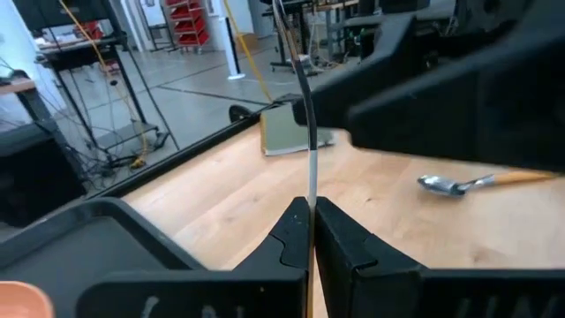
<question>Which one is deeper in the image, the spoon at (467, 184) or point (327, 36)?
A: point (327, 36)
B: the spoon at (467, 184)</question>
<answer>A</answer>
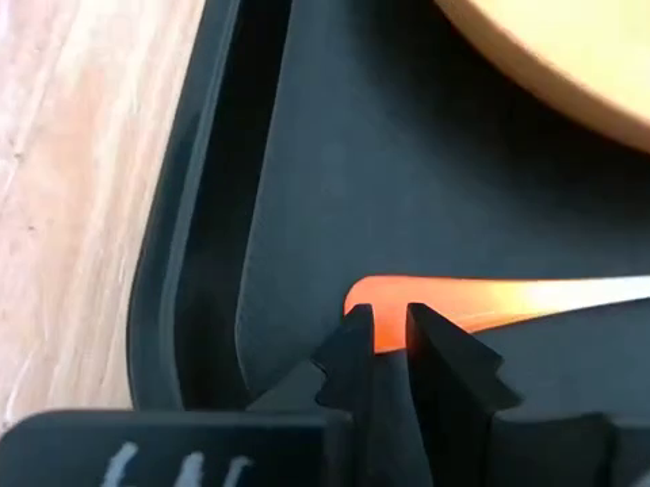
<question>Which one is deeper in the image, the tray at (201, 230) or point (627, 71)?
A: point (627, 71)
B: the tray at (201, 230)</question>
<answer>A</answer>
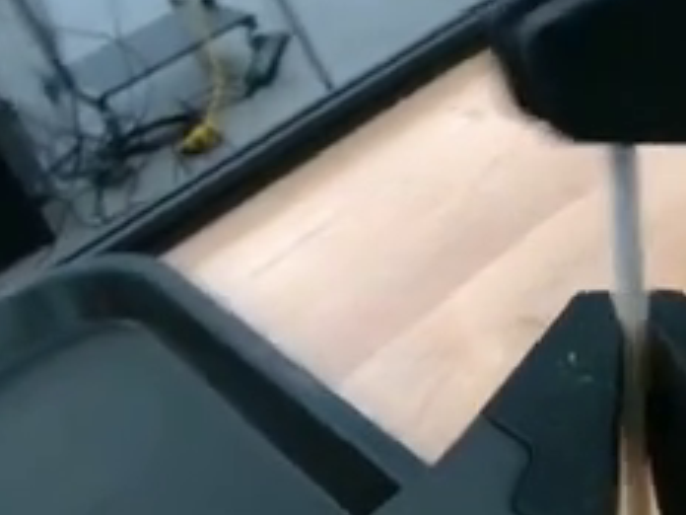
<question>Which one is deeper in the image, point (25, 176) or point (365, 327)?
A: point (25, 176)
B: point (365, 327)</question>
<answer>A</answer>
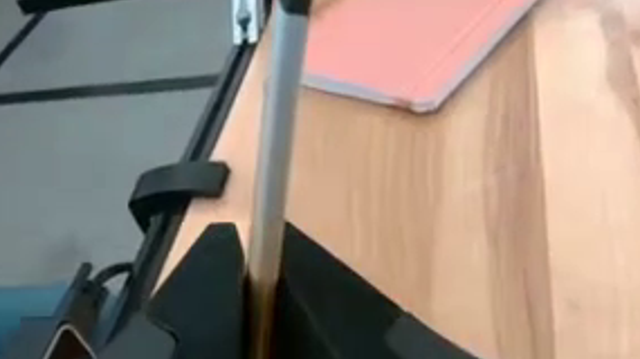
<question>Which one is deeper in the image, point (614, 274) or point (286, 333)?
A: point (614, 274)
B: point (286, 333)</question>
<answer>A</answer>
